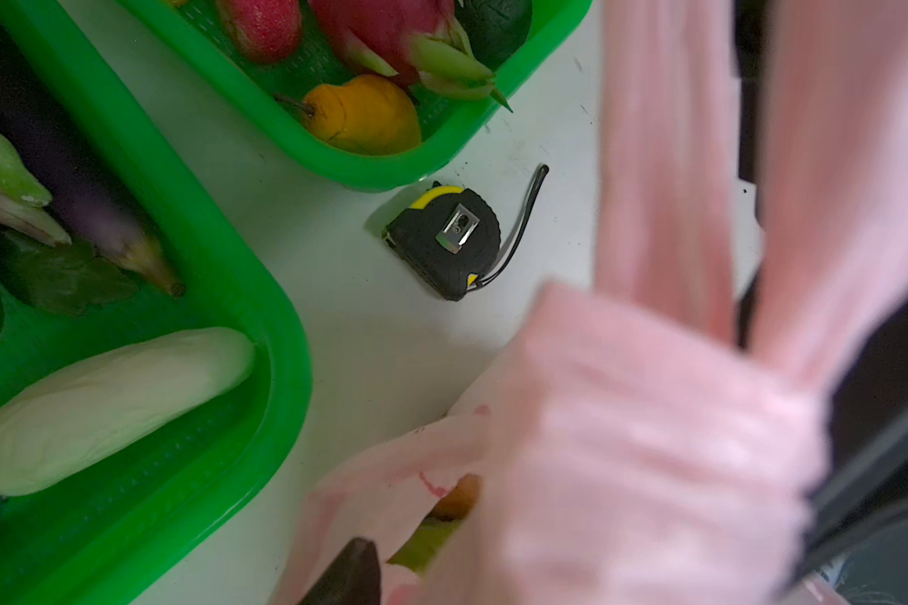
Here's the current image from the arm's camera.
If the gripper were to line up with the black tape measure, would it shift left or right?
left

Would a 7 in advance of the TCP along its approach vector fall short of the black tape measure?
Yep.

